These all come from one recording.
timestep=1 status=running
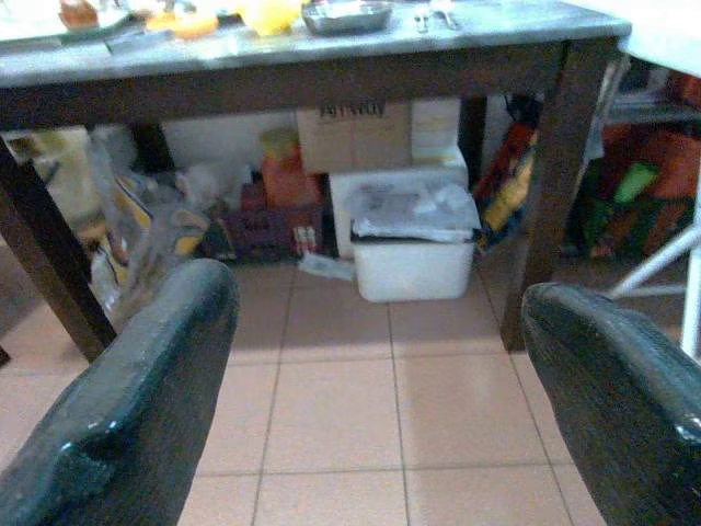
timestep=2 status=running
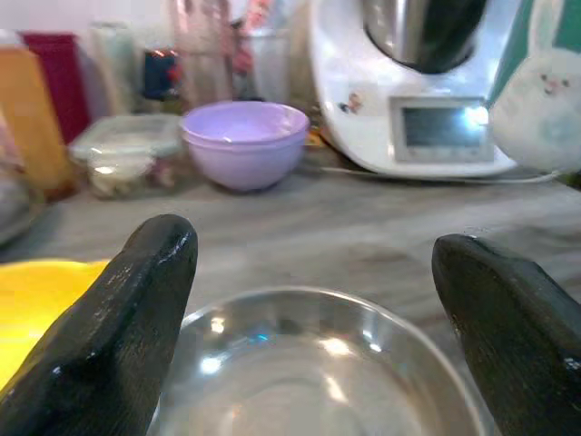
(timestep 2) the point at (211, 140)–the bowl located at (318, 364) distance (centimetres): 24.4
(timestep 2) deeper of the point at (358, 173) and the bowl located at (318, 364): point at (358, 173)
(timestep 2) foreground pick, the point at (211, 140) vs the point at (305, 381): point at (305, 381)
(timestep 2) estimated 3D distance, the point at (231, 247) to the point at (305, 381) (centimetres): 15.4
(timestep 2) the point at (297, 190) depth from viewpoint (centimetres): 42.8
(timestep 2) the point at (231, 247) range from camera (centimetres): 32.4
